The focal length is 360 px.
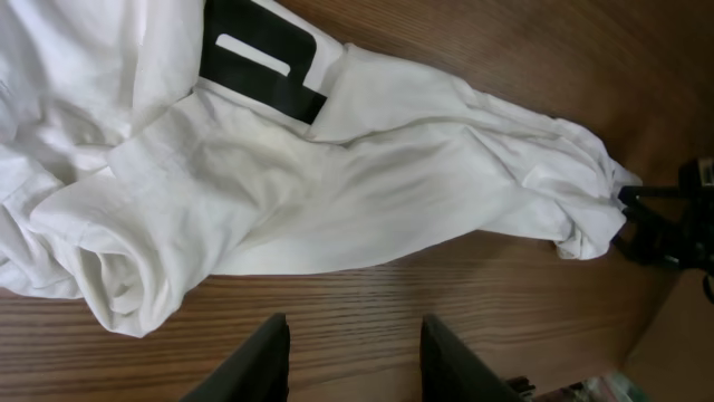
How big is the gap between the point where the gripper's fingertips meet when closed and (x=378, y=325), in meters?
0.292

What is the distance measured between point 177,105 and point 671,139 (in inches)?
23.87

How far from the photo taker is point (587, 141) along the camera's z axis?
0.368 metres

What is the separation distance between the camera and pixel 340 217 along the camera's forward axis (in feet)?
0.897

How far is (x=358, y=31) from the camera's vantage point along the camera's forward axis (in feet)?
0.792

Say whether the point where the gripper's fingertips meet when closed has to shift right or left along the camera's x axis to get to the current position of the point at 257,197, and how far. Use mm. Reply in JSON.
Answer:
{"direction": "left", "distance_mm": 58}

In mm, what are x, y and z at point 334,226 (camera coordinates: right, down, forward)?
(-18, 18, 277)

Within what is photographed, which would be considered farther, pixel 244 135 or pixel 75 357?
pixel 75 357

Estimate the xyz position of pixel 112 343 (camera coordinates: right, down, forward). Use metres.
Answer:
(-0.172, 0.099, 0.251)

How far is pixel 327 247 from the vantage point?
0.947 ft

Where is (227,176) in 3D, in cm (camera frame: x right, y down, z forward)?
(-7.2, -1.4, 19.9)

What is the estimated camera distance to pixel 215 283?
0.881 feet

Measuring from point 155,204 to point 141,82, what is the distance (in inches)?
2.29

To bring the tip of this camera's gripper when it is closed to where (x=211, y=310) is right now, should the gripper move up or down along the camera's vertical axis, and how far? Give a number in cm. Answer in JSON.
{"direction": "down", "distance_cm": 5.0}

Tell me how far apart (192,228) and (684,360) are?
949mm

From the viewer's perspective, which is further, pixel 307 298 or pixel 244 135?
pixel 307 298

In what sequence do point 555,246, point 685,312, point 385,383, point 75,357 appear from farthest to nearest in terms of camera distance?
point 685,312 > point 555,246 > point 385,383 > point 75,357

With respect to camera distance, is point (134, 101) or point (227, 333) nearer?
point (134, 101)

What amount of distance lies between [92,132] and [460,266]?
34.0 cm

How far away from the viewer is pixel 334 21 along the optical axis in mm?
232

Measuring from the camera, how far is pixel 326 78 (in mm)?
223

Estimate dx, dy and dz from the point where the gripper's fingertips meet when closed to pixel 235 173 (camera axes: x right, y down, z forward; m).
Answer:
(-0.068, -0.050, 0.109)

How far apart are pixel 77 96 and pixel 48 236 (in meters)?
0.072

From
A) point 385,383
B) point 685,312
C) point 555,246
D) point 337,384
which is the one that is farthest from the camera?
point 685,312

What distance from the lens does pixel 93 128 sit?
0.577 feet

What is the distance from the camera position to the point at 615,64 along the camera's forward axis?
14.72 inches

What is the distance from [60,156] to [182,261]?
0.075m
